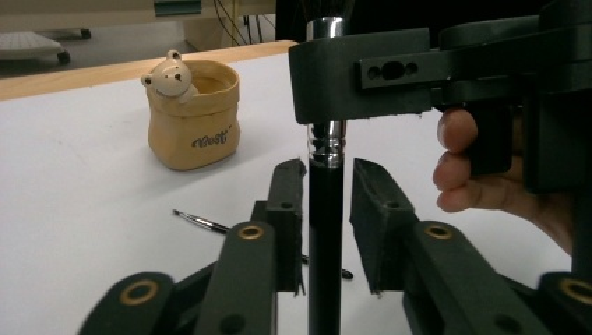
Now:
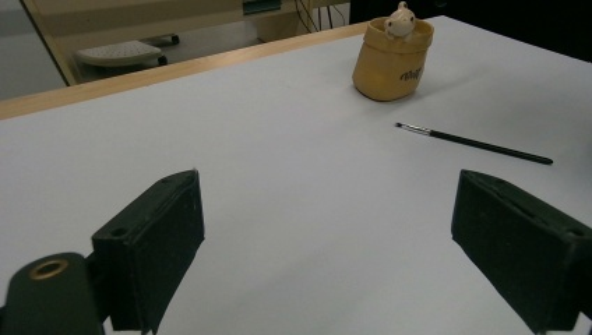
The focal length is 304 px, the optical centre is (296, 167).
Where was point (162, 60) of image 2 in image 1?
[64, 57]
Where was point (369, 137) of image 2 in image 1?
[122, 234]
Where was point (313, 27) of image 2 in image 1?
[240, 37]
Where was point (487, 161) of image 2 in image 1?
hidden
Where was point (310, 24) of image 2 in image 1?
[236, 34]
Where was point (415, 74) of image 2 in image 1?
[217, 139]
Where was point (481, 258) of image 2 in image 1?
on the gripper
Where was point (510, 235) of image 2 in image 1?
on the gripper
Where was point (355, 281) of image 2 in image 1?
out of view
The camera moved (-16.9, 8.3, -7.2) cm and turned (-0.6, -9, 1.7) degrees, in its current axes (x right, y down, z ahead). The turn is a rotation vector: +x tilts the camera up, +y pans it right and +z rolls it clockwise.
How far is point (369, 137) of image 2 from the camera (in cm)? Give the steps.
Match in image 1: (122, 234)
Lens distortion: small
Without the rotation = (122, 234) rotated by (0.6, 9, -1.7) degrees = (183, 230)
Parallax in x = 183 - 369 = -186 px
Pixels from centre = 183 - 296 = -113 px
Depth = (focal length * move right - pixels from centre * move ahead) / parallax = (304 * (-16.9) - (-113) * (-7.2)) / (-186) = (-5137.6 - 813.6) / (-186) = -5951.2 / (-186) = 32.0 cm
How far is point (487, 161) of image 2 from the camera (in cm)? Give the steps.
Match in image 1: hidden, so can't triangulate
Estimated depth ≈ 29.4 cm
